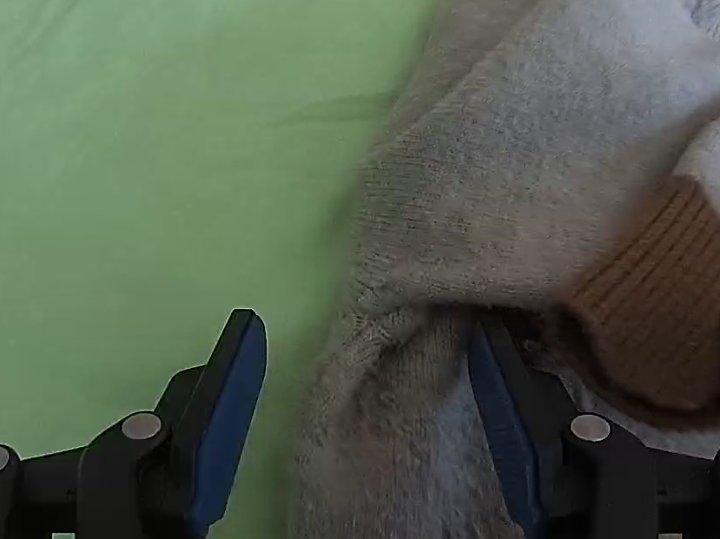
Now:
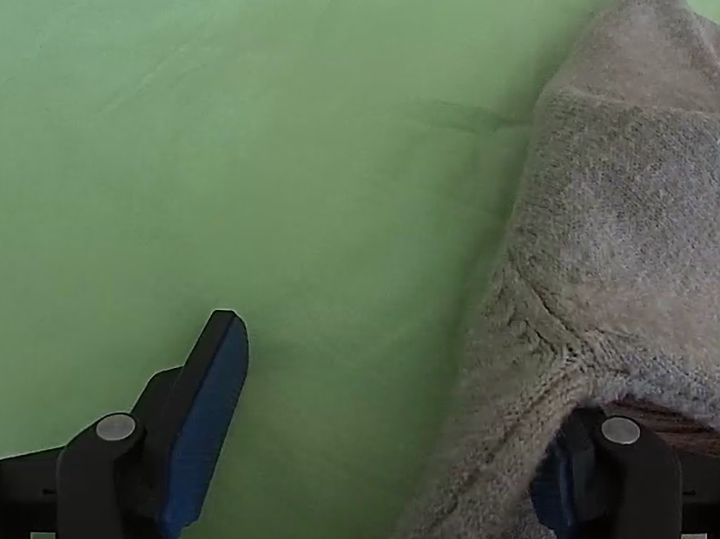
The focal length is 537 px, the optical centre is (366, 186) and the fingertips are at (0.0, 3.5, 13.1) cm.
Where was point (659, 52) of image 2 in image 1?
[512, 1]
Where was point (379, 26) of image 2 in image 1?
[265, 44]
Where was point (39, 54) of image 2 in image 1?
out of view
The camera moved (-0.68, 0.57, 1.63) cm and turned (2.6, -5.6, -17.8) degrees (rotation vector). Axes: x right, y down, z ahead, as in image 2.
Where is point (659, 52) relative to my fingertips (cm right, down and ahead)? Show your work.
Match in image 1: (512, 1)
Lens distortion: too large to triangulate
Depth by eye ≈ 15.5 cm
Right of the camera ≈ 9.7 cm
Down from the camera ≈ -4.4 cm
From the fingertips = (right, down, depth) − fingertips = (9.7, -4.4, 15.5) − (0.0, 3.5, 13.1) = (9.7, -7.9, 2.4) cm
Is that point where the fingertips would close? no
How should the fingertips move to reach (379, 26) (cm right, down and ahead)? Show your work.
Match in image 1: (265, 44)
Lens distortion: small
Without the rotation = (265, 44) rotated by (-2.6, 5.6, 17.8) degrees = (362, 55)
Disparity in y = 55 − 26 = 29 px
Pixels from centre = 55 − 186 = -131 px
Depth = (focal length × move down − pixels from centre × move ahead) ÷ disparity = (537 × 0.57 − (-131) × 1.63) ÷ 29 = (306.09 − (-213.53)) ÷ 29 = 519.62 ÷ 29 = 17.9 cm
Right of the camera ≈ 0.5 cm
Down from the camera ≈ -5.5 cm
From the fingertips = (right, down, depth) − fingertips = (0.5, -5.5, 17.9) − (0.0, 3.5, 13.1) = (0.5, -9.0, 4.8) cm
Is that point where the fingertips would close? no
